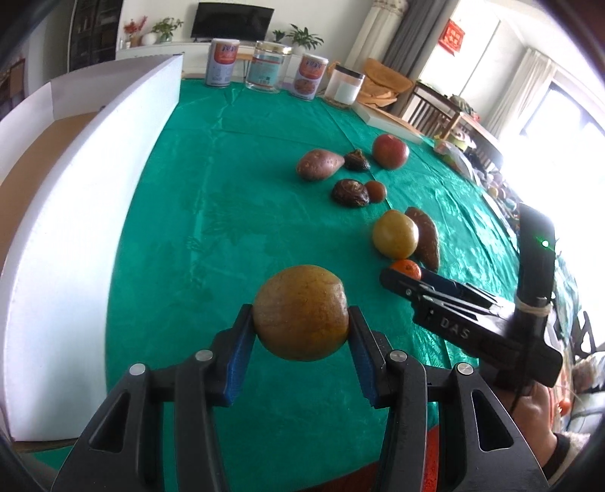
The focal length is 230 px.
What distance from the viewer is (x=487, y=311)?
0.131 m

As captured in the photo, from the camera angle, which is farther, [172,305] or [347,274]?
[347,274]

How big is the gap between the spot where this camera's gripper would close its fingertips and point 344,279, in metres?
0.088

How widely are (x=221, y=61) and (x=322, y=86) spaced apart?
297 mm

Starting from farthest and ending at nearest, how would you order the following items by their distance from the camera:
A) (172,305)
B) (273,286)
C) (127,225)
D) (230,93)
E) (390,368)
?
(230,93) → (127,225) → (172,305) → (273,286) → (390,368)

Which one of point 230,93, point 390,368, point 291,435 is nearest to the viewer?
point 390,368

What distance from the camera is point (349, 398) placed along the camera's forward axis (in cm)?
14.5

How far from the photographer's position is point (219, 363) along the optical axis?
7.2 cm

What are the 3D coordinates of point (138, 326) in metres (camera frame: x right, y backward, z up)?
(-0.113, -0.128, -0.052)

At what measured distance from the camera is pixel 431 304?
131mm

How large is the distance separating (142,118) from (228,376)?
245 mm

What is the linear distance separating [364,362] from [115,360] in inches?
6.08

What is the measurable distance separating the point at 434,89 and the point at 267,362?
273.0 cm

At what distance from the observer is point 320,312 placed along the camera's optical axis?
93mm

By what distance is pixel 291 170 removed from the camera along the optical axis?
11.13 inches

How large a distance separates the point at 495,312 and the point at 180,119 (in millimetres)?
459

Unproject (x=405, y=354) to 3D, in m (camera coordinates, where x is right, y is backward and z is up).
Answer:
(0.039, -0.074, -0.039)

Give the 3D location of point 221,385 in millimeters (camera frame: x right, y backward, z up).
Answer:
(-25, -63, -43)

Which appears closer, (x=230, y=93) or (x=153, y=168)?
(x=153, y=168)

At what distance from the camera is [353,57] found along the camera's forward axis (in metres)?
2.007

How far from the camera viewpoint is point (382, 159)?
0.357 m

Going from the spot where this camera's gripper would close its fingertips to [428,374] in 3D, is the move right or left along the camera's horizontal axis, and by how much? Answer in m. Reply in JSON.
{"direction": "right", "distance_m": 0.047}

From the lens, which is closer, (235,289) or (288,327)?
(288,327)

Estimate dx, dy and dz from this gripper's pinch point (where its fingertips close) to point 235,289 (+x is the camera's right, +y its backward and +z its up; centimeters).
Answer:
(-4.8, -4.1, 0.6)

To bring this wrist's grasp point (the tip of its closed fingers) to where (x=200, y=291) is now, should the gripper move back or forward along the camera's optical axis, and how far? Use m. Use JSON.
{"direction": "forward", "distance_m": 0.030}

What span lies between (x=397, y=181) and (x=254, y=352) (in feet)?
1.152

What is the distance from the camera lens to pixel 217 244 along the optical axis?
0.618 feet
